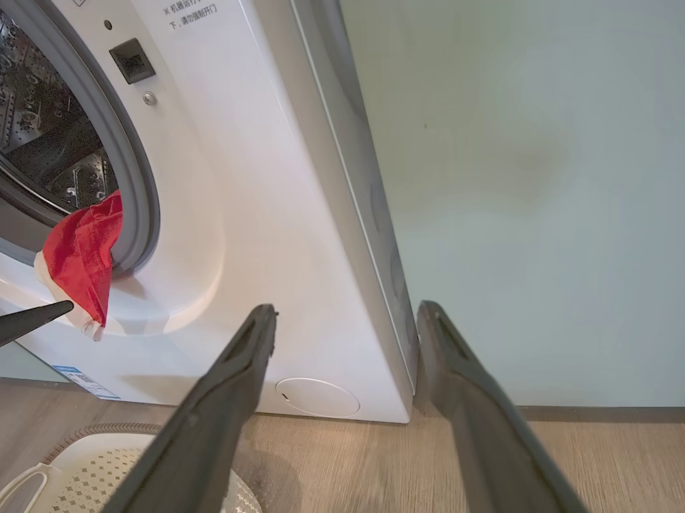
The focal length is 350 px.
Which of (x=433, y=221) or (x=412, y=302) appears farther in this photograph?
(x=412, y=302)

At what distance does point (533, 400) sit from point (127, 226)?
1.475 feet

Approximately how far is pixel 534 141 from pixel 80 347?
61.1cm

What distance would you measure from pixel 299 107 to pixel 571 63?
0.140 metres

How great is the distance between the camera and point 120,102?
0.241 meters

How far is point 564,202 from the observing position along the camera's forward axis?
0.686ft

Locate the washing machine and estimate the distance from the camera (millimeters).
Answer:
[287,214], 248 millimeters

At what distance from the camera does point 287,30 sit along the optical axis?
0.179m

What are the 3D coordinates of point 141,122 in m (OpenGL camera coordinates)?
(-0.143, 0.095, -0.243)

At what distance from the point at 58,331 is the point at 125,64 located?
16.98 inches

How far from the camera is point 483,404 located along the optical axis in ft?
0.220

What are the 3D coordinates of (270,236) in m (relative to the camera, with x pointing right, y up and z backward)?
(-0.055, 0.014, -0.267)

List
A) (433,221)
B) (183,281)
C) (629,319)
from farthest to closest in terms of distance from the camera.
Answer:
(183,281) > (629,319) > (433,221)

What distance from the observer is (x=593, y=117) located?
175mm

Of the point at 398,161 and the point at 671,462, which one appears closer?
the point at 398,161

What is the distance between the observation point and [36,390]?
769 millimetres

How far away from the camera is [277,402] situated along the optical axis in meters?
0.487

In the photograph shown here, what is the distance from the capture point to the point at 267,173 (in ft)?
0.748
